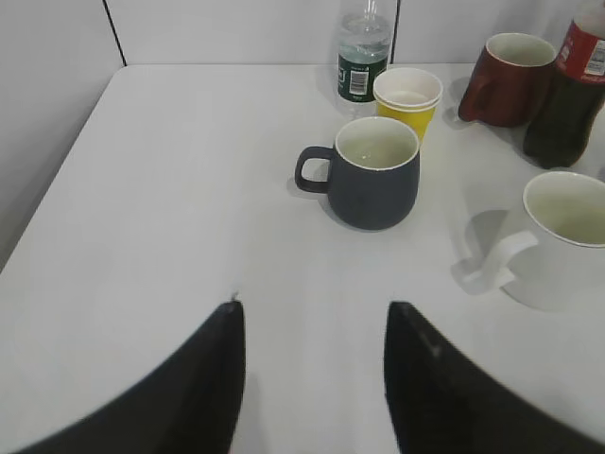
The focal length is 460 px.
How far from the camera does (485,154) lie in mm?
539

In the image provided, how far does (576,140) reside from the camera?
1.604ft

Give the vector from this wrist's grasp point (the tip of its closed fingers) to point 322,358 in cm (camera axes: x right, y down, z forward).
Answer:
(1.3, 8.2, 25.1)

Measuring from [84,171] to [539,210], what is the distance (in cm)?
47.0

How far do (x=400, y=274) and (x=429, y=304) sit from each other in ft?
0.122

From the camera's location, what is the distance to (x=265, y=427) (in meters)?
0.336

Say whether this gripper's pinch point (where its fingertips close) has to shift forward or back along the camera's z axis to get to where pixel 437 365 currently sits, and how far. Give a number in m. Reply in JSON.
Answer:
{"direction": "back", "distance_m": 0.034}

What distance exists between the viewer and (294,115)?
59.9 centimetres

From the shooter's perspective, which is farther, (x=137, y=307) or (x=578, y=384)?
(x=137, y=307)

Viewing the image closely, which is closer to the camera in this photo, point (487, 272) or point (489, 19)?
point (487, 272)

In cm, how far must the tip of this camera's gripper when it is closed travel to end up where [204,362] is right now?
4.0

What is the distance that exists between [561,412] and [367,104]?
37.9cm

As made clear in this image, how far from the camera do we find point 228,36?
66.0 cm

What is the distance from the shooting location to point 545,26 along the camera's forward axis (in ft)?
2.102

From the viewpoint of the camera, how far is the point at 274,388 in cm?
35.6

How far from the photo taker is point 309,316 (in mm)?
397

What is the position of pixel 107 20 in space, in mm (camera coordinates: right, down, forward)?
(-267, -261, 643)

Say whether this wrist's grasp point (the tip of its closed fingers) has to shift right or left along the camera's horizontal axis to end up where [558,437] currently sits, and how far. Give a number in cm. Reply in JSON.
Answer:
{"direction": "right", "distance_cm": 3.2}

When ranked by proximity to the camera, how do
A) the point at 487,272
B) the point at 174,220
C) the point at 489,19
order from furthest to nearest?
the point at 489,19
the point at 174,220
the point at 487,272

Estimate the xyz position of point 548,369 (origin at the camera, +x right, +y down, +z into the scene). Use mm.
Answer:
(190, 122, 363)

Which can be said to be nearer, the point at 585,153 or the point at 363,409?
the point at 363,409

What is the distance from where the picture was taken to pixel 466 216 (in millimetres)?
473

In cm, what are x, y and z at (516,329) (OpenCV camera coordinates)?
(17.6, 9.7, 38.6)

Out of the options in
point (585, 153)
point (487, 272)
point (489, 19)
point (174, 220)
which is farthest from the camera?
point (489, 19)

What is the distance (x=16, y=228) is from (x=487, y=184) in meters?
0.526

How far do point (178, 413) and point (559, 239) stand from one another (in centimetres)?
34.5

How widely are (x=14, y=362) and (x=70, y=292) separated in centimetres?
6.9
